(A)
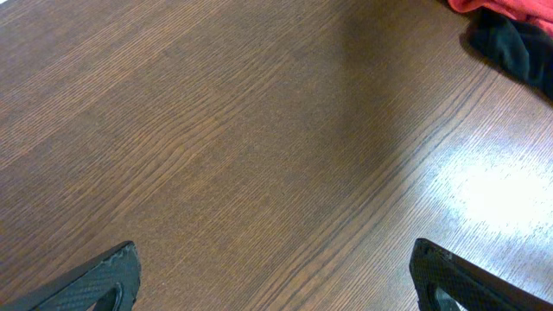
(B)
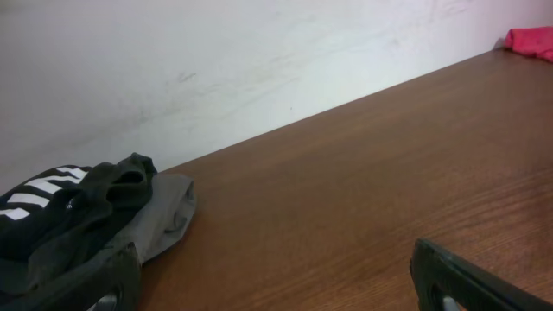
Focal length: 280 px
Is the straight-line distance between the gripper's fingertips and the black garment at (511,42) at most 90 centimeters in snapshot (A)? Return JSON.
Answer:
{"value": true}
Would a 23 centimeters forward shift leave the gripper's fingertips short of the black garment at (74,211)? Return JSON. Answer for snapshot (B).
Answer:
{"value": false}
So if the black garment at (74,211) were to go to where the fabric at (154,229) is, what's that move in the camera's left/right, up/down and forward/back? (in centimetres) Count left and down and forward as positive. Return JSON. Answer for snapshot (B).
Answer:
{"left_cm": -7.3, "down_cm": 3.1, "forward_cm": 4.0}
